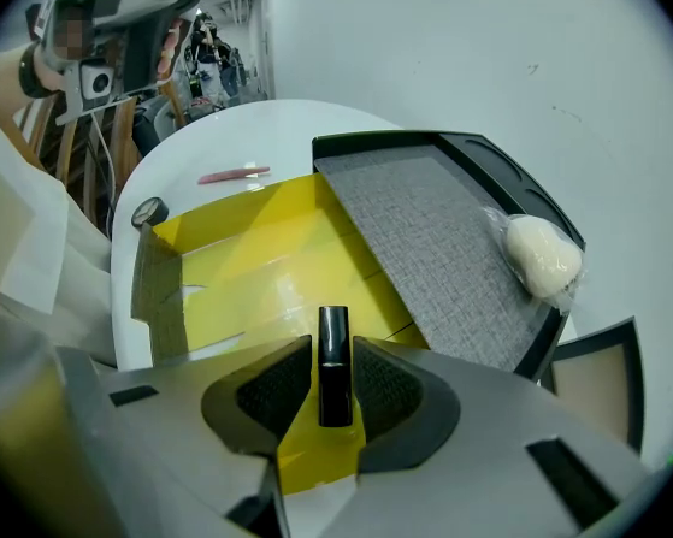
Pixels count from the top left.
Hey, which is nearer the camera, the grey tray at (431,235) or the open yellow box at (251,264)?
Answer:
Going with the grey tray.
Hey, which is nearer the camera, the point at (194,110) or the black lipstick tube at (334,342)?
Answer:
Going with the black lipstick tube at (334,342).
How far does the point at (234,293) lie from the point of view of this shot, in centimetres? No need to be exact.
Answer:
14 centimetres, roughly.
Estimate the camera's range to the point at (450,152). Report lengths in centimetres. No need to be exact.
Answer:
The camera is 15 centimetres from the point at (450,152).
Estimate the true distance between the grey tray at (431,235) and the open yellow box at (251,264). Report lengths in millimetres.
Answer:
About 145 millimetres.
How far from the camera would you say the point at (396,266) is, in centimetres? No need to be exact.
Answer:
It's roughly 9 centimetres from the lens.
